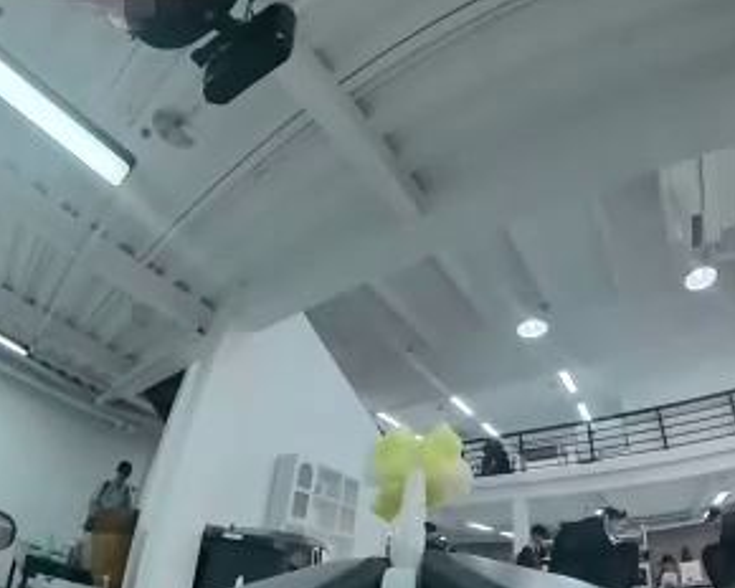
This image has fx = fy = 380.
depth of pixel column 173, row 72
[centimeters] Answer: 158
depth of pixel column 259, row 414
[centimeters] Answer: 343
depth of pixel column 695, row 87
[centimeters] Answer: 122
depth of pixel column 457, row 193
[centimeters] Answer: 175
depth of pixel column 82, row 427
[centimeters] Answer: 415
